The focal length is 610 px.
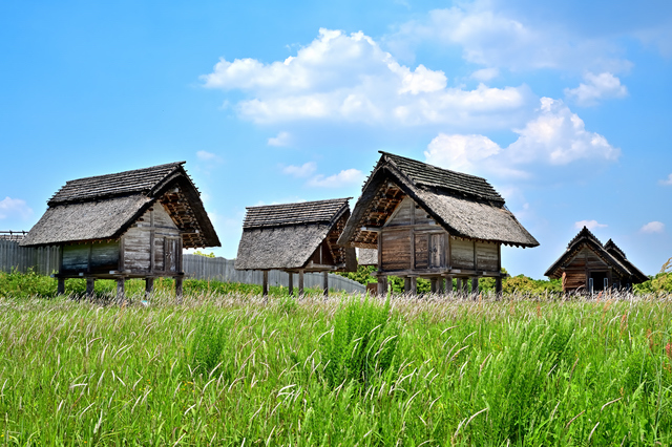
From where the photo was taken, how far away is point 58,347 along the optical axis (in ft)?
24.7

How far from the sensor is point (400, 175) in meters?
21.2

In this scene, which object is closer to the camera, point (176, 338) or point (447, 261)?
point (176, 338)

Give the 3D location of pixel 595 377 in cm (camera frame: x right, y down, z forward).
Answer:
(219, 130, 512)

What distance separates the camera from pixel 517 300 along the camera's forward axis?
39.8ft

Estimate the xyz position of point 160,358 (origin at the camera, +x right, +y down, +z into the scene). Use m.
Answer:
(-1.80, 1.38, 6.20)

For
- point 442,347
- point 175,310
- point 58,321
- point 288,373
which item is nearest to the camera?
point 288,373

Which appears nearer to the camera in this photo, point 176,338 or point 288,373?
point 288,373

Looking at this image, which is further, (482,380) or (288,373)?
(288,373)

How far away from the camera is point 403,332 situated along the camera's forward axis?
6465 millimetres

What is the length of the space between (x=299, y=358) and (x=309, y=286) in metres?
37.5

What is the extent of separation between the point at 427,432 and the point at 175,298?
12374 millimetres

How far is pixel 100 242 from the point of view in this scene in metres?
22.7

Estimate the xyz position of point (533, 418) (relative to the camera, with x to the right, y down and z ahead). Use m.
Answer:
(1.26, 1.24, 3.85)

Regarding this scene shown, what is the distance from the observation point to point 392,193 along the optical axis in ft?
72.4

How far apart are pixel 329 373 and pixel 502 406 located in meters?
1.66

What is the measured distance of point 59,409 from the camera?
4172 millimetres

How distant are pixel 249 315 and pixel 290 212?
21681mm

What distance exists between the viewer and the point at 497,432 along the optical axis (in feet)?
12.5

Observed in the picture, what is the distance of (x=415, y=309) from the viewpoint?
977 centimetres

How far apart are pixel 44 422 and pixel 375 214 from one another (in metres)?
18.3

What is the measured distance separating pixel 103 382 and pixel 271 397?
1.76 meters

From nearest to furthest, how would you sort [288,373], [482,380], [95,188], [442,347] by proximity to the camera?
[482,380]
[288,373]
[442,347]
[95,188]
